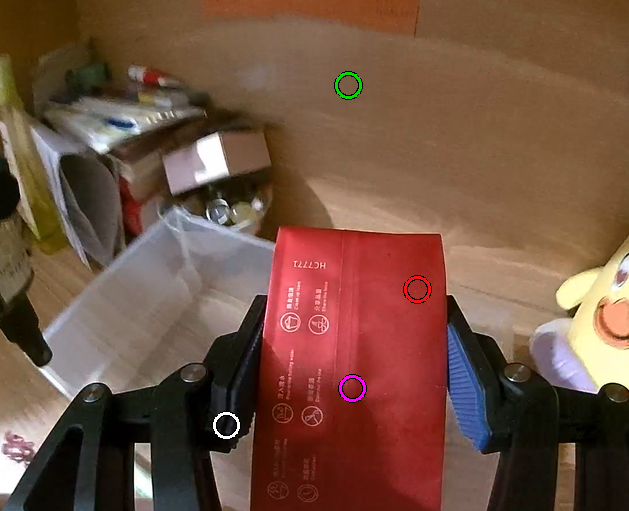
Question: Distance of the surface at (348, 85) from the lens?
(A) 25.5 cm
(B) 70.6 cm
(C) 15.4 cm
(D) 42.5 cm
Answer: A

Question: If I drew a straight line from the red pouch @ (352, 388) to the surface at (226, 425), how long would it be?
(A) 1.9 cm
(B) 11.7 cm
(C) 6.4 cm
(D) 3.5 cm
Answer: D

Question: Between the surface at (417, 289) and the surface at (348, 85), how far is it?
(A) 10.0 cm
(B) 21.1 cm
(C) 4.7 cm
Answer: B

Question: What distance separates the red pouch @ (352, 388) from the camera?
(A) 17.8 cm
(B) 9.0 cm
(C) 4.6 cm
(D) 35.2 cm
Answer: B

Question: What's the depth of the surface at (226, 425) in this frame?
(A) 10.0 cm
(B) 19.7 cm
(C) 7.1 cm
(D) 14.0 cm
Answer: C

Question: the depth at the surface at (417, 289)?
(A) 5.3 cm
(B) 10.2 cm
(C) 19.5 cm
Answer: B

